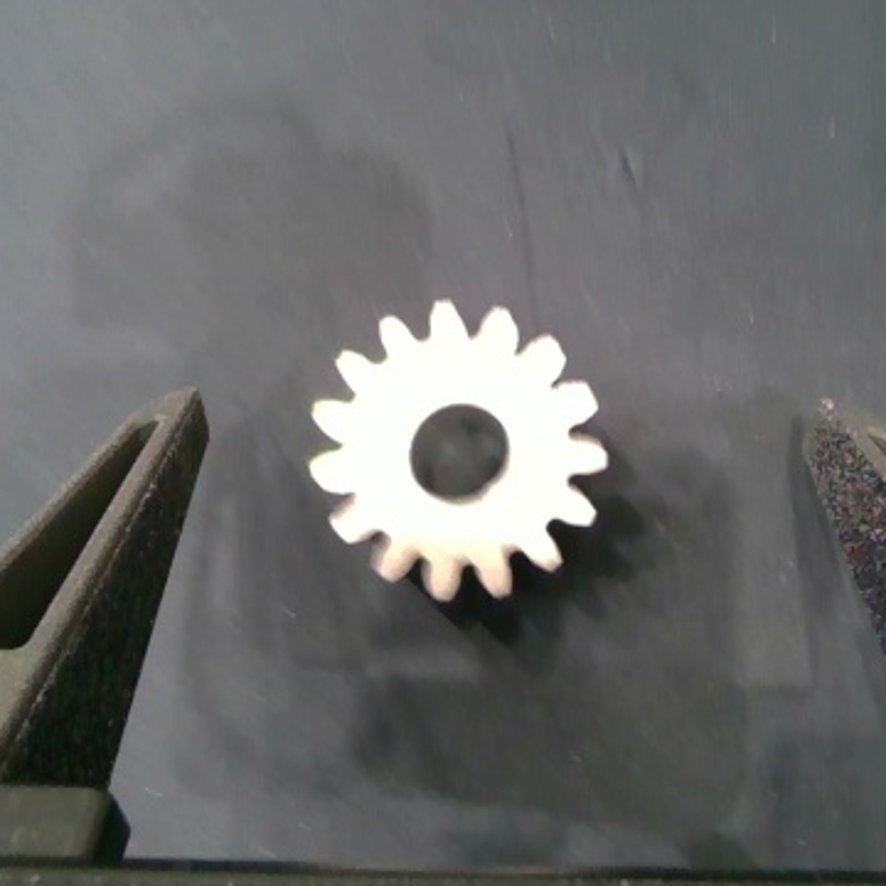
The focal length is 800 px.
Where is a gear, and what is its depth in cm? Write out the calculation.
Position in the image: (449, 370)
Endpoints: (349, 543), (562, 368)
Size in pixels = √((562 - 349)² + (543 - 368)²) = 276 px
True size ≈ 4.0 cm
Depth = focal length · true size / size in pixels = 800 · 4.0 / 276 = 11.6 cm
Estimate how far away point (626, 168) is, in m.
0.14
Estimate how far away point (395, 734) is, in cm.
13.8
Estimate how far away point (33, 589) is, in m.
0.09
